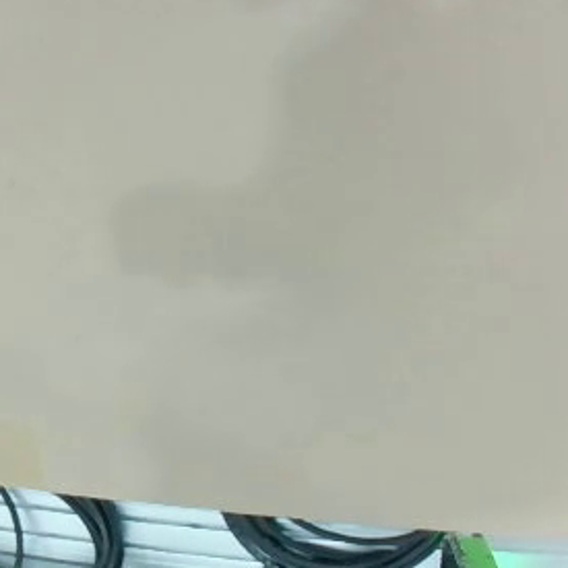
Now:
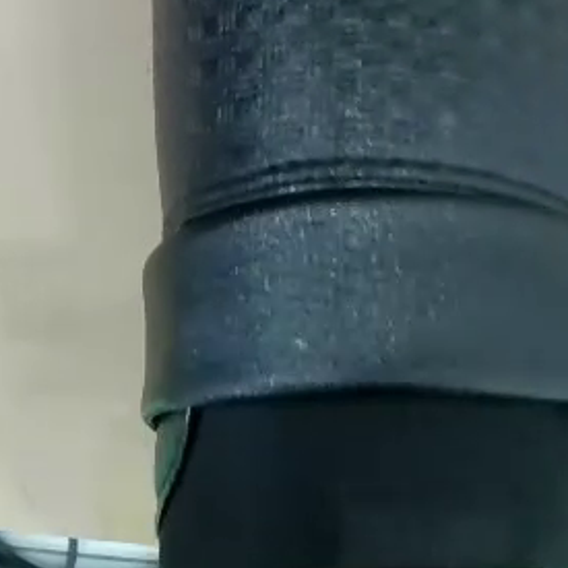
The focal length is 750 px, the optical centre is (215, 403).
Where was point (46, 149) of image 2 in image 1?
out of view
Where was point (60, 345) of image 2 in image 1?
out of view
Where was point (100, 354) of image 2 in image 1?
out of view
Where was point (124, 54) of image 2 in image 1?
out of view
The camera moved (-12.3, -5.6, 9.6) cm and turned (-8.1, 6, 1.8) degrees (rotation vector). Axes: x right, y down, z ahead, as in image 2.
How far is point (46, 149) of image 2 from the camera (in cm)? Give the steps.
Match in image 1: out of view, so can't triangulate
Estimated depth ~ 16.3 cm
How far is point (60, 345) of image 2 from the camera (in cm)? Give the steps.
Match in image 1: out of view, so can't triangulate
Estimated depth ~ 20.2 cm
